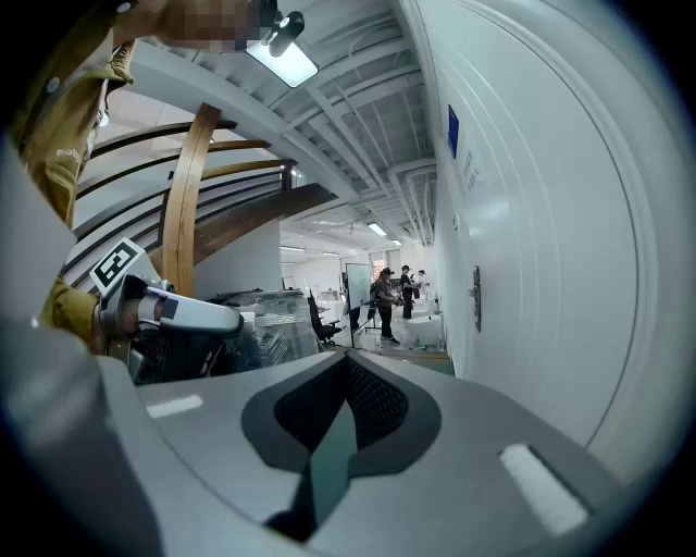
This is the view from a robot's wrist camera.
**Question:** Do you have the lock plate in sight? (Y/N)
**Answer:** Y.

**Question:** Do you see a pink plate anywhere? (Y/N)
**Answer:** N.

